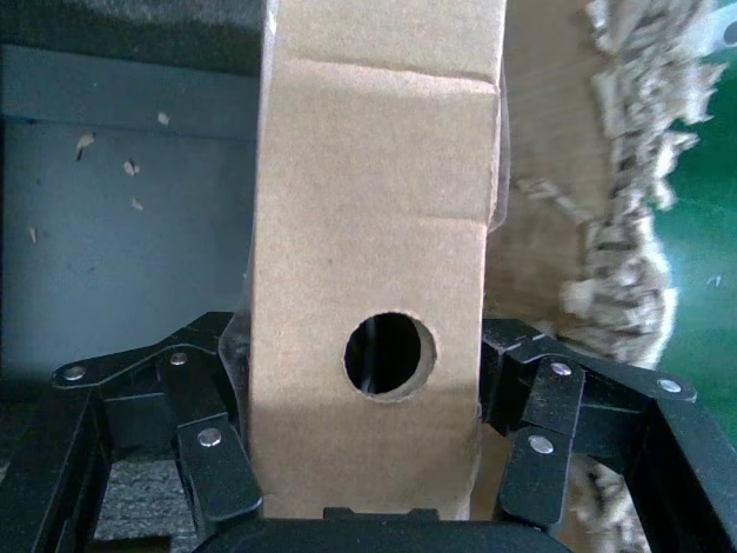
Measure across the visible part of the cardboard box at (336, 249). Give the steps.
Physical size ≈ 5.0 cm
Opposite edges: (254, 245), (483, 257)
Apparent size = √((483 − 254)² + (257 − 245)²) = 229 px
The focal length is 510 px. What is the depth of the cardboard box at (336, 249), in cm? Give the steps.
Depth = focal length × physical size / apparent size = 510 × 5.0 / 229 = 11.1 cm
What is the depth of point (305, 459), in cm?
11.0
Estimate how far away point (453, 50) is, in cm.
10.7
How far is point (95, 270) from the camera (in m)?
0.335
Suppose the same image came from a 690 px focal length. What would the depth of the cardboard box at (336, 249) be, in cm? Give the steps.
Depth = focal length × physical size / apparent size = 690 × 5.0 / 229 = 15.1 cm
